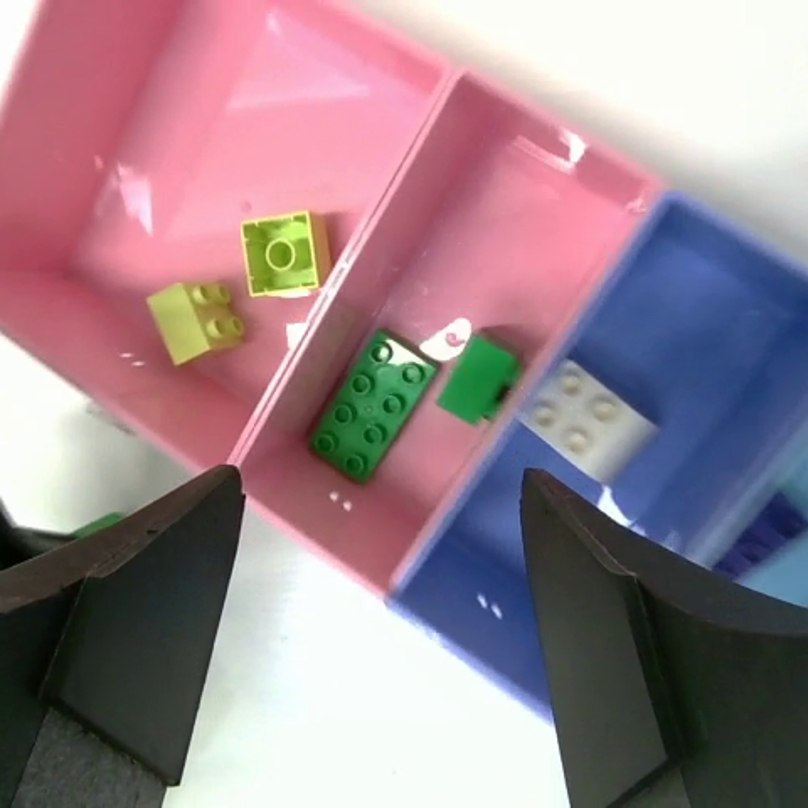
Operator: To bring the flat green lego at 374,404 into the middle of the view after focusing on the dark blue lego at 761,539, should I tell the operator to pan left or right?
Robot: left
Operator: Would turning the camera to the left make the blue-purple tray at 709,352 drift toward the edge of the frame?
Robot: yes
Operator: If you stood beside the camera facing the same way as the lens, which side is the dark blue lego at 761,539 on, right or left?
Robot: right
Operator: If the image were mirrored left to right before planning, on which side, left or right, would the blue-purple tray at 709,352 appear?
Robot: left
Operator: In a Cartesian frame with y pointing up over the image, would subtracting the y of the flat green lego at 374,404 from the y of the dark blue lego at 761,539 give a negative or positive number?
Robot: negative
